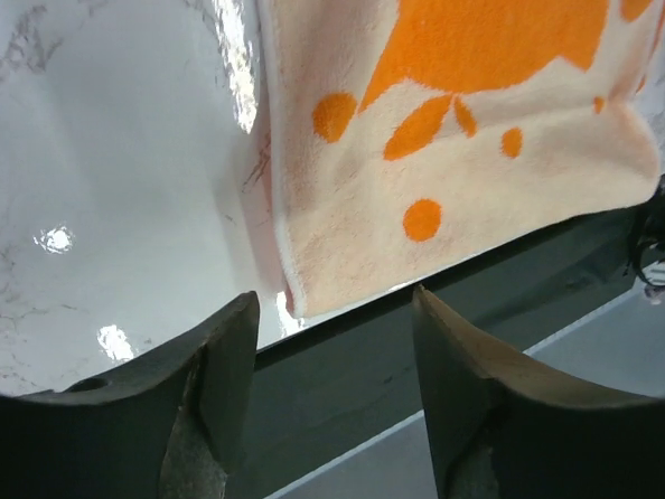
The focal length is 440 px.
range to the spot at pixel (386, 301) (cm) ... 26
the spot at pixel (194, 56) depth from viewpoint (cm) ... 15
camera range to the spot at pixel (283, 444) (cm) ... 28
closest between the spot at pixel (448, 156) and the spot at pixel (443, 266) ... spot at pixel (448, 156)
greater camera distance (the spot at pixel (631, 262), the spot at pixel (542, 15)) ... spot at pixel (631, 262)
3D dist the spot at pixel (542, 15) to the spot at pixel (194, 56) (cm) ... 16
